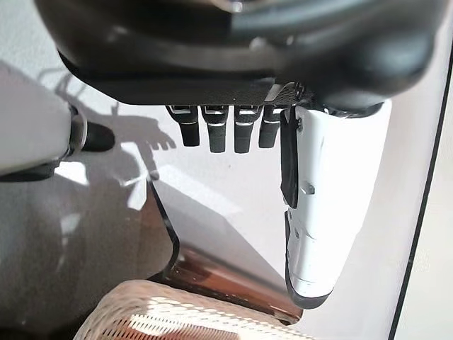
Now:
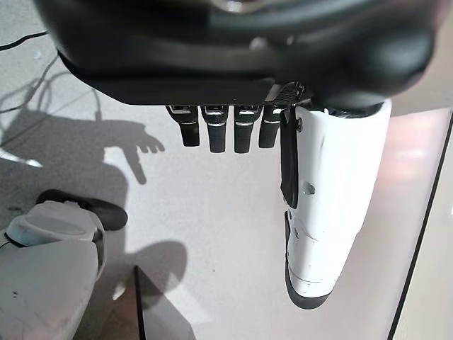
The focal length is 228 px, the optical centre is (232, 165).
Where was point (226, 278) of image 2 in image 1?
[244, 169]
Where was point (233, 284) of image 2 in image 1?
[253, 174]
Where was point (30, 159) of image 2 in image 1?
out of view
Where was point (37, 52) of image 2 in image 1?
out of view
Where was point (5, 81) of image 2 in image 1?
out of view
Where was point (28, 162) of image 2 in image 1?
out of view
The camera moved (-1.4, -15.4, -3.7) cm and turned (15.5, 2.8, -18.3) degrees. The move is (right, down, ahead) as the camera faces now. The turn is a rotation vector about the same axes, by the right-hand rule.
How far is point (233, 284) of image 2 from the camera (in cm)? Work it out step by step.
Match in image 1: (253, 174)
Lens distortion: small
With the camera's turn undone = (253, 174) rotated by (-15.5, -2.8, 18.3) degrees = (229, 242)
Parallax in y = 242 − 284 = -42 px
Pixels from centre = 242 − 165 = 77 px
Depth = (focal length × move down − pixels from centre × move ahead) / parallax = (228 × (-15.4) − 77 × (-3.7)) / (-42) = (-3511.2 − (-284.9)) / (-42) = -3226.3 / (-42) = 76.8 cm
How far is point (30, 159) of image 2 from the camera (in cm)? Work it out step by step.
Match in image 1: out of view, so can't triangulate
Estimated depth ≈ 46.2 cm
